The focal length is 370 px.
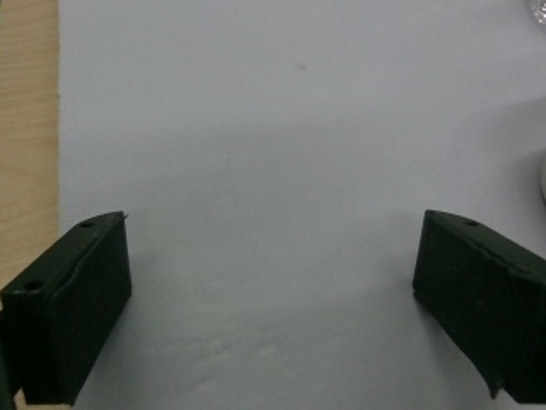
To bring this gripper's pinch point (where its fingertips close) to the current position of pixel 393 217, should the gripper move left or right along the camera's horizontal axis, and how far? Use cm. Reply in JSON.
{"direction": "right", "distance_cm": 3.6}

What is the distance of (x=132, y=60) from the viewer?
0.480 feet

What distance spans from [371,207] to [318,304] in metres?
0.036

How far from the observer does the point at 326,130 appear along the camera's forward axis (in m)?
0.132

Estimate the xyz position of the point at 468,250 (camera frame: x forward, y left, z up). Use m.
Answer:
(0.071, -0.036, -0.008)

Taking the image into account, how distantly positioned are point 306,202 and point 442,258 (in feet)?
0.158

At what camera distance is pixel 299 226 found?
11.3cm

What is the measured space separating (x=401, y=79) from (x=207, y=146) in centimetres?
8.0

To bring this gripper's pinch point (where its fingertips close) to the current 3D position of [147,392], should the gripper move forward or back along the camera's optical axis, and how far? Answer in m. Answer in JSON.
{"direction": "back", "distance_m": 0.025}

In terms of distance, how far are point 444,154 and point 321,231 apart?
0.052 m

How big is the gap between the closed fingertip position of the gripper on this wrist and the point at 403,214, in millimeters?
40

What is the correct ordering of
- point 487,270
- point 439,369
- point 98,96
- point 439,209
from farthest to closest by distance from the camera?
point 98,96
point 439,209
point 439,369
point 487,270

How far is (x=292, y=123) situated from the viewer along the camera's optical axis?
133 mm

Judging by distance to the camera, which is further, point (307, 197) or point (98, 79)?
point (98, 79)

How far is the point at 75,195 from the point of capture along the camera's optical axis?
4.54 inches

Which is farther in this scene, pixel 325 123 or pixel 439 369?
pixel 325 123

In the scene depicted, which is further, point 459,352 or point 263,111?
point 263,111

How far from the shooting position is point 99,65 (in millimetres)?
145

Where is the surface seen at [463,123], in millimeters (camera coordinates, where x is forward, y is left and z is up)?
(136, -67, 29)

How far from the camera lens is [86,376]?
0.068 m

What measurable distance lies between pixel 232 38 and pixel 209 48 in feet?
0.038

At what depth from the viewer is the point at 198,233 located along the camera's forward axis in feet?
0.363

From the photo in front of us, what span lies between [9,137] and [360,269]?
0.486 feet

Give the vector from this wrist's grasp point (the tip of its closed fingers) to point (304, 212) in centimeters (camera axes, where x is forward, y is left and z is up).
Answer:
(0.2, -0.9, 0.5)

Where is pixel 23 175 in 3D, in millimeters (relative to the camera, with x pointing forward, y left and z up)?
(137, 98, 12)

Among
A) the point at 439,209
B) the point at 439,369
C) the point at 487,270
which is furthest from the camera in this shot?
the point at 439,209

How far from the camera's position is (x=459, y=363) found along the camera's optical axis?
0.316 ft
